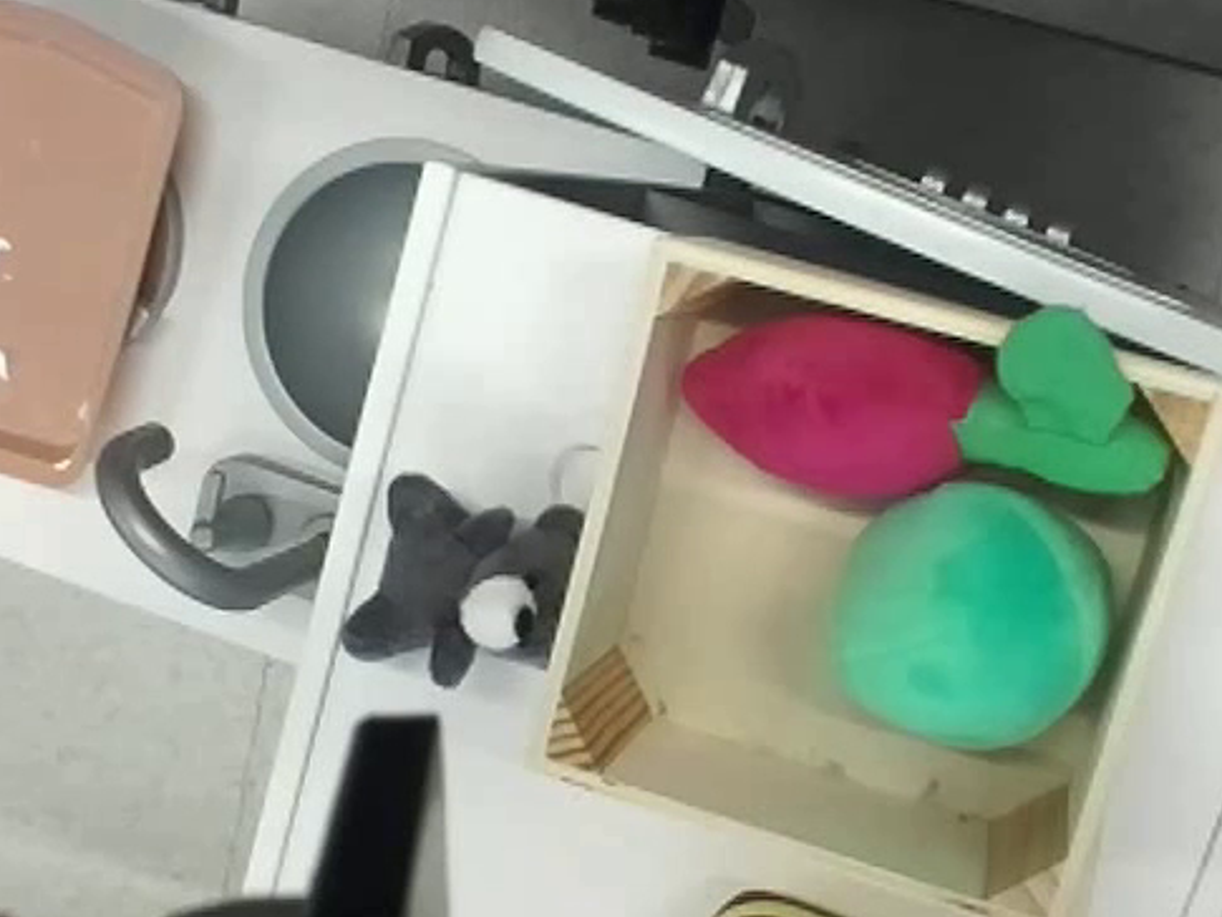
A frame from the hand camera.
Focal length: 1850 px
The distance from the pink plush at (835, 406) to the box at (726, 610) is 0.09m.
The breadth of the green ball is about 0.06m.
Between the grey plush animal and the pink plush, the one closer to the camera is the pink plush.
